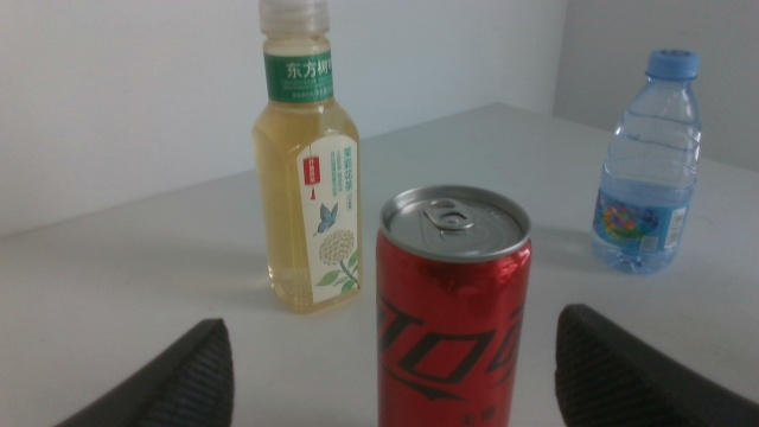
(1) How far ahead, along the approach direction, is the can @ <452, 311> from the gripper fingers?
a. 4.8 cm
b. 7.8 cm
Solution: a.
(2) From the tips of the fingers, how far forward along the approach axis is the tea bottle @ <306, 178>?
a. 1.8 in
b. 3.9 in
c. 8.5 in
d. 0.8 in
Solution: c.
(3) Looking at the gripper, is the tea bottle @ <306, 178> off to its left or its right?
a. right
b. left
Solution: b.
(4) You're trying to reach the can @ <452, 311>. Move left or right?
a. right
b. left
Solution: a.
